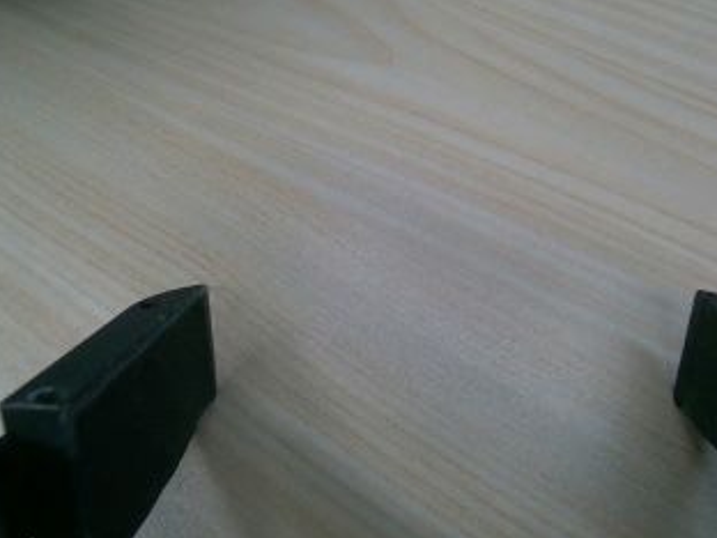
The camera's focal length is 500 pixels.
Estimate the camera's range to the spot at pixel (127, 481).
64 millimeters

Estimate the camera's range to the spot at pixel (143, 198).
126 millimeters

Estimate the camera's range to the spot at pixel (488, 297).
107 millimeters

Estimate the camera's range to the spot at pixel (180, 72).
146 millimeters

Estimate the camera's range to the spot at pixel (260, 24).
154 millimeters

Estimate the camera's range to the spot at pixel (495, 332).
104 millimeters

